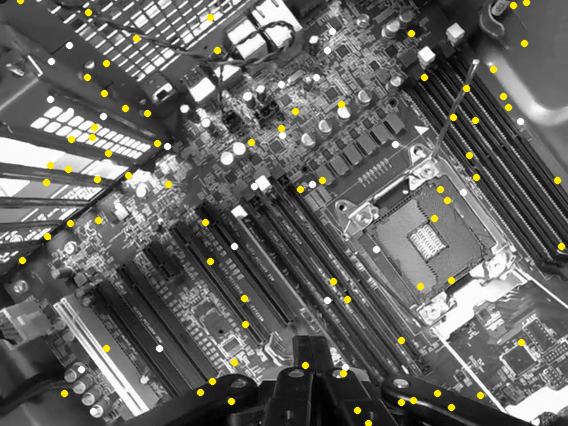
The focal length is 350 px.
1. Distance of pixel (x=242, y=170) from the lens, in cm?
Its depth is about 21.6 cm.
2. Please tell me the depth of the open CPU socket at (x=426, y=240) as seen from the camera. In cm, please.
21.2 cm from the camera.
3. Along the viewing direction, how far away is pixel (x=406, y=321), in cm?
I'd say 21.5 cm.
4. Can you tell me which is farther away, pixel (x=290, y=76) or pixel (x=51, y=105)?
Pixel (x=290, y=76), I'd say.
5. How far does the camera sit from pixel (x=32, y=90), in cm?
Close to 11.0 cm.
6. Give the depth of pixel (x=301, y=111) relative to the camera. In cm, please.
Estimated at 21.4 cm.
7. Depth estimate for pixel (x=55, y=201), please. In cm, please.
Maybe 18.6 cm.
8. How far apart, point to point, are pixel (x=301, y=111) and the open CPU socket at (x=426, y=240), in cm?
My estimate is 10.9 cm.
